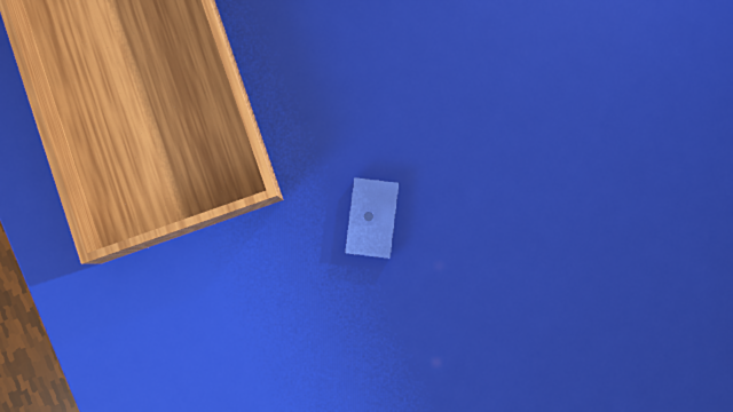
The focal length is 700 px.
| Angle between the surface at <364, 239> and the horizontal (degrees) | 0° |
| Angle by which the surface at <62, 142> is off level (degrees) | 89° |
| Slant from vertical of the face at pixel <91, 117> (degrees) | 90° |
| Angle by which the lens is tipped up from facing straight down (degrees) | 4° |
